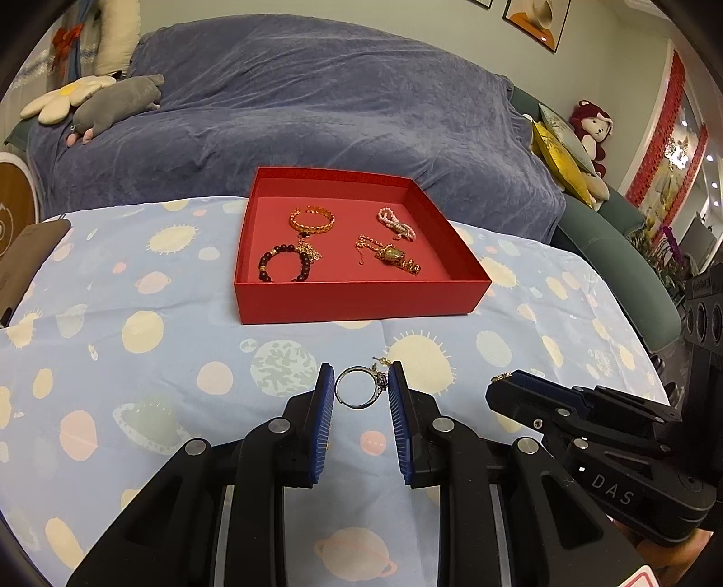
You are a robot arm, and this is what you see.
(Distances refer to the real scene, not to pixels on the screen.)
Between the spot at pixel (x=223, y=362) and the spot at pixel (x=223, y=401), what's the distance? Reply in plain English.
Estimated: 3 cm.

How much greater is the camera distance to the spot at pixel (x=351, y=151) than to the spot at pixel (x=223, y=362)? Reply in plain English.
About 52 cm further away.

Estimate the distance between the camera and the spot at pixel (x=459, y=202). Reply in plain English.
86 cm from the camera.

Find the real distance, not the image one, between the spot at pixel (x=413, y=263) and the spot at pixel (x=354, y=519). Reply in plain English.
28 cm or so.

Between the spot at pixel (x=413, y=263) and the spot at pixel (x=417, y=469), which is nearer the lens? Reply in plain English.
Looks like the spot at pixel (x=417, y=469).

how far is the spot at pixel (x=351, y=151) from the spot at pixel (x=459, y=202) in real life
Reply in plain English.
Around 40 cm, point to point.

